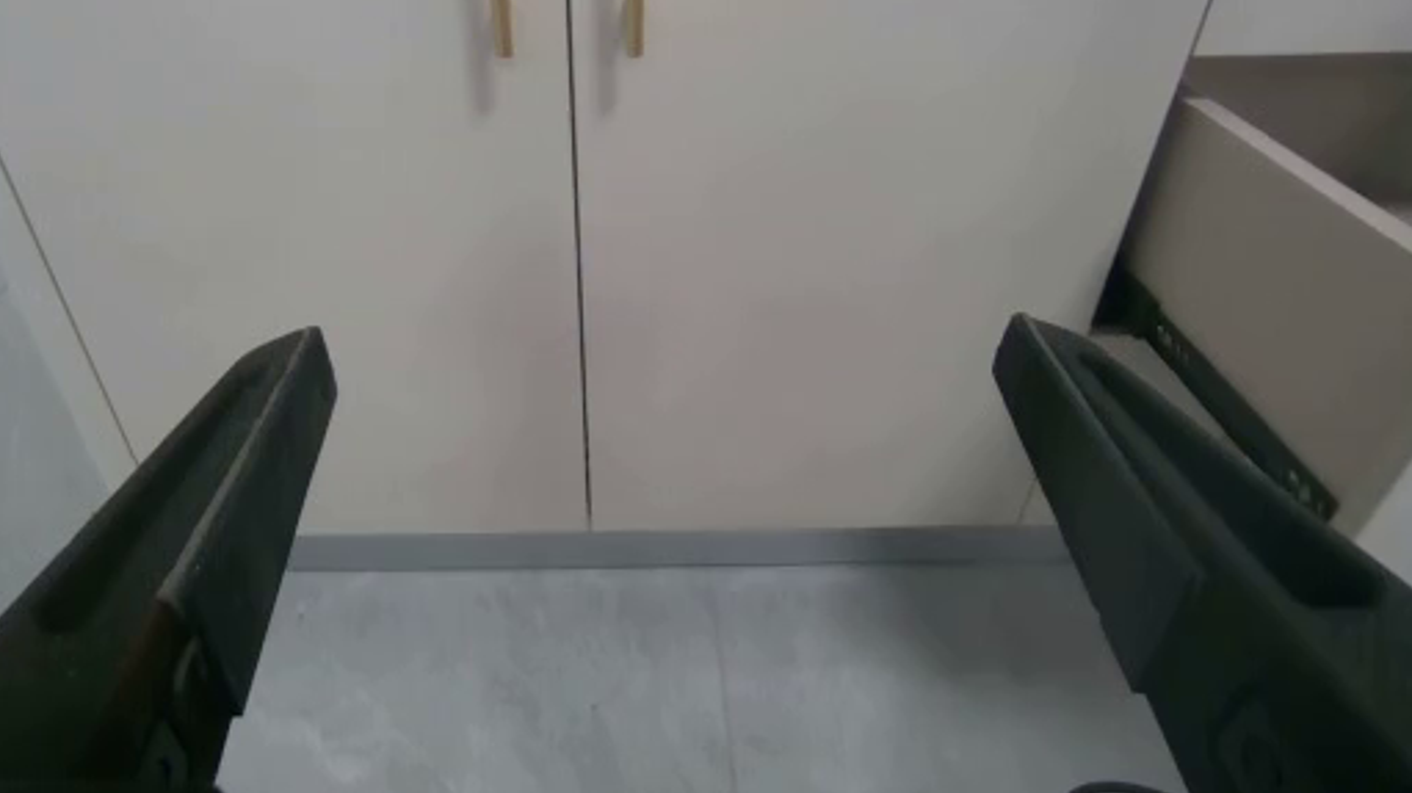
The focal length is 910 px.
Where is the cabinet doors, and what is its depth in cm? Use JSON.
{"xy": [830, 214], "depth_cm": 67.2}
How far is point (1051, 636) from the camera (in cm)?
90.9
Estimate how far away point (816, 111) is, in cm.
62.1
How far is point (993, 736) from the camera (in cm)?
83.3
